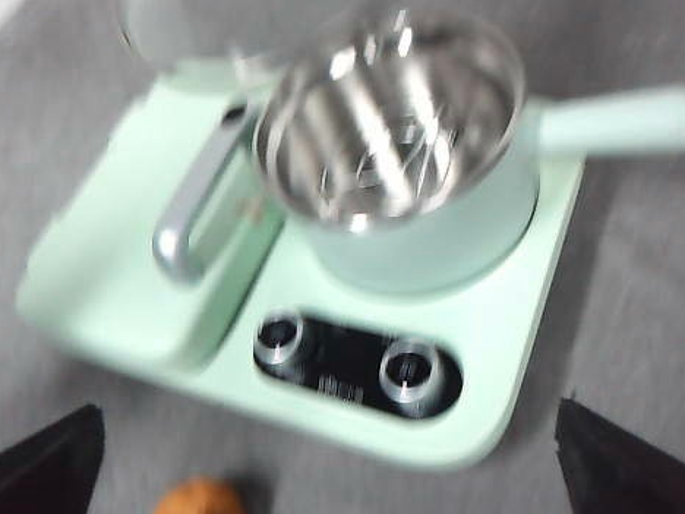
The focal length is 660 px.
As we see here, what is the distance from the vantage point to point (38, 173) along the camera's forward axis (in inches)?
27.28

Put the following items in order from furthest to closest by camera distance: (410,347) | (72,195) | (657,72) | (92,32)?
(92,32) → (72,195) → (657,72) → (410,347)

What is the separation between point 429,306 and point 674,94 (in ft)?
0.553

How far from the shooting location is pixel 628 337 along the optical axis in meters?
0.401

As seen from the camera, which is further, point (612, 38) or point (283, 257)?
point (612, 38)

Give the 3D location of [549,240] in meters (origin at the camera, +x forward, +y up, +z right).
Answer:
(0.391, 0.009, 0.122)

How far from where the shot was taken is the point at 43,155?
0.709m

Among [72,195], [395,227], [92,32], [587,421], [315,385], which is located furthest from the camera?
[92,32]

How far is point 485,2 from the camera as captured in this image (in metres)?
0.604

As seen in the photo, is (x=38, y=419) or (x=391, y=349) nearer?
(x=391, y=349)

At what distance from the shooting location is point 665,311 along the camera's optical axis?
1.319 ft

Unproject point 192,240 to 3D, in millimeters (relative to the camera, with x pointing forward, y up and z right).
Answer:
(411, 10, -94)

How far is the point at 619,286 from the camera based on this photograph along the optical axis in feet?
1.376

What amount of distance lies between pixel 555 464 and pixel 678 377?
0.086 metres

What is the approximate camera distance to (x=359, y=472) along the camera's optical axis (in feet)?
1.344

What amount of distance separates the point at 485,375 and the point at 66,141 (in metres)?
0.546

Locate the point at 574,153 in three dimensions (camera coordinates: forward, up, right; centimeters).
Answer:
(36.1, 5.6, 12.5)

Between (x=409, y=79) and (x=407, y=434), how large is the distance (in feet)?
0.685

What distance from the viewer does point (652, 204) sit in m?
0.442

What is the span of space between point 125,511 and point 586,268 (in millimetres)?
350

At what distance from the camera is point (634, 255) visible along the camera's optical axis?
42.7cm

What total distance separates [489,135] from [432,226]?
59 mm

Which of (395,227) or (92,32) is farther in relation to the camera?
(92,32)
